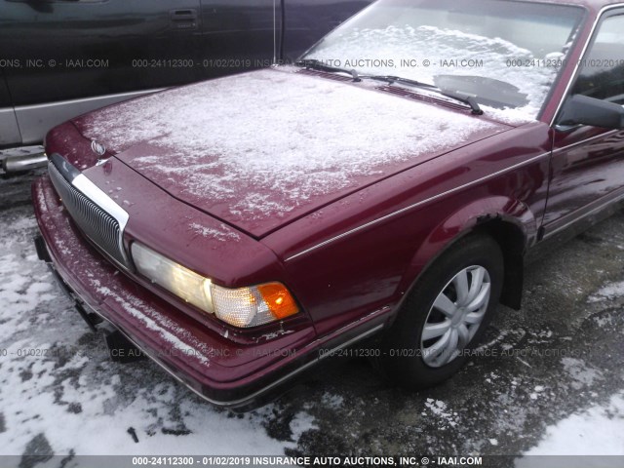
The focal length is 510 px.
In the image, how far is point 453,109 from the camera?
2.28 meters

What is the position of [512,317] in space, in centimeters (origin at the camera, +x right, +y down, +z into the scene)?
(105, 44, 269)

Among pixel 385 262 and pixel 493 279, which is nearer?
pixel 385 262

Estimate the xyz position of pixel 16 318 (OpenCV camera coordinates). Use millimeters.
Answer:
(-1456, 415, 2521)

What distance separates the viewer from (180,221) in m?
1.61

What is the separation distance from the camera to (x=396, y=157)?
1.87 meters

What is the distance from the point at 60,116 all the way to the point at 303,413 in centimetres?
265

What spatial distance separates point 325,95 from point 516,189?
3.30ft

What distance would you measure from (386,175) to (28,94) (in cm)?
272

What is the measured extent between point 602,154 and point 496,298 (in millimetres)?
949

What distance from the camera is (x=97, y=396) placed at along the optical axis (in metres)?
2.10

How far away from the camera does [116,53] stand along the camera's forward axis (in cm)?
360

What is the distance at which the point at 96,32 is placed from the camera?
3461 millimetres

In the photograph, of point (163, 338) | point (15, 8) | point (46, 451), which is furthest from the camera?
point (15, 8)

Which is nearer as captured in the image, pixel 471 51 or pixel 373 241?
pixel 373 241

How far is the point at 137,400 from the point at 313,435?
73 cm

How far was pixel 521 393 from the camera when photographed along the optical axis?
2211mm

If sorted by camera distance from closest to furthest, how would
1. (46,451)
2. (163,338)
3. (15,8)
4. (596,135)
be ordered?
(163,338)
(46,451)
(596,135)
(15,8)

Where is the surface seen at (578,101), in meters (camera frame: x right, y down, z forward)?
(1.15, -0.57, 2.21)

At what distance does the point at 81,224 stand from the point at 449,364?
1.63 m

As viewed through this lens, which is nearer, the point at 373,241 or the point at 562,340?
the point at 373,241

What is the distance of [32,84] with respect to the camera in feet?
10.9

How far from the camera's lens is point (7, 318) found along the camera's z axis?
2.52m
